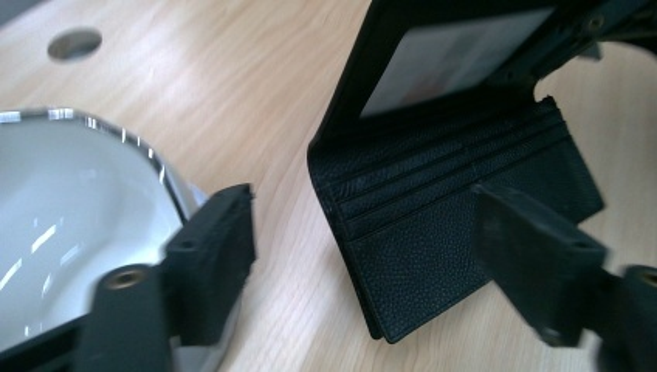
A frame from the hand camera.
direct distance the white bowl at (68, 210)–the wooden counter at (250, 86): 168 millimetres
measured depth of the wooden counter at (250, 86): 297 millimetres
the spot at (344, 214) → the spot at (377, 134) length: 46 millimetres
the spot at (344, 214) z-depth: 167 millimetres
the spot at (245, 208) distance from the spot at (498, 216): 68 millimetres
